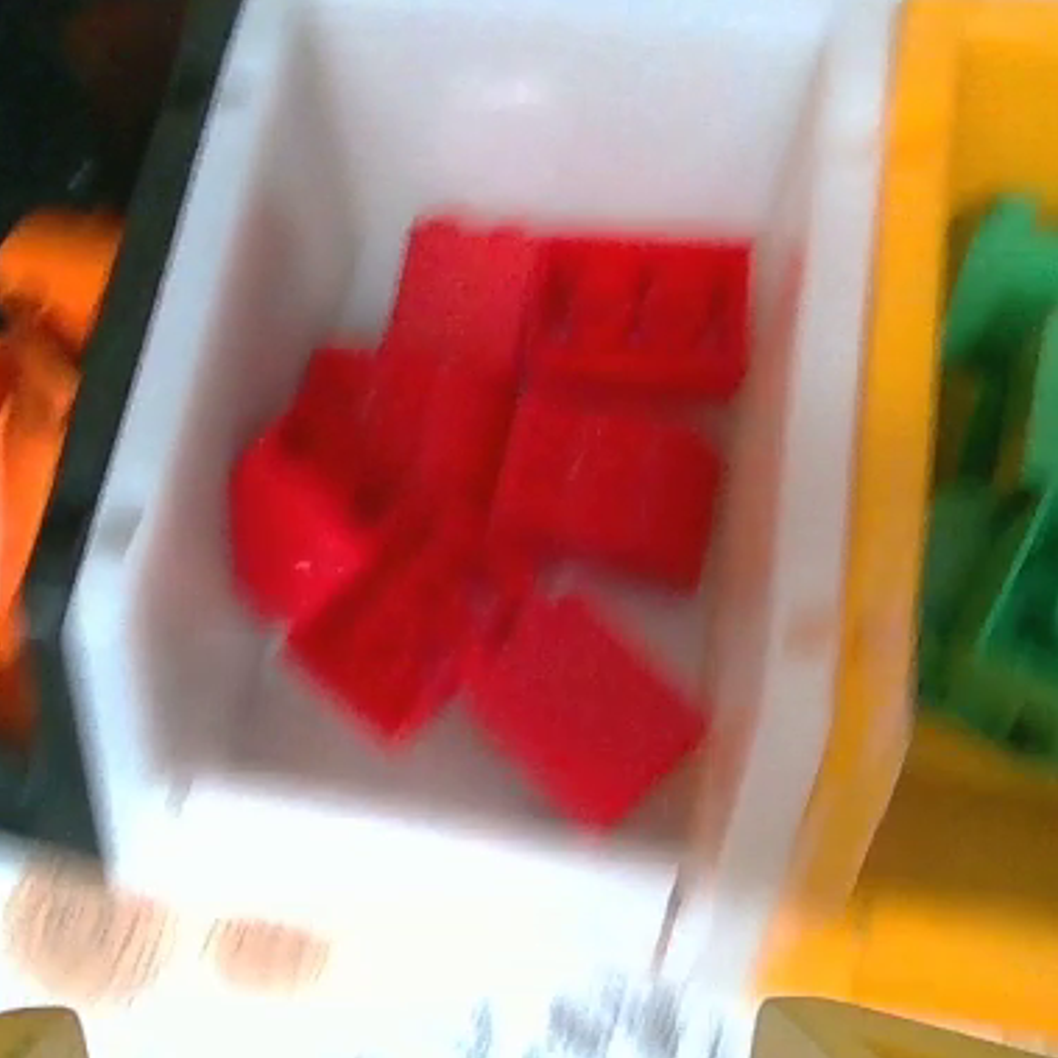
If a cover slid in from the right edge of the image, would the small orange plastic brick near column 48, row 274 be hidden after or before the red lego near column 562, row 693?
After.
If the image is split into two equal columns numbered 0 and 1 from the right, which holds the small orange plastic brick near column 48, row 274, column 0 or column 1?
Column 1.
Suppose the yellow bin near column 1028, row 107 gets flicked horizontally so it crosses the whole picture before leaving. Does it go left or right?
Left.
If the picture were mirrored top-to-bottom, would the red lego near column 562, row 693 then sit nearer the top edge than the small orange plastic brick near column 48, row 274?
Yes.
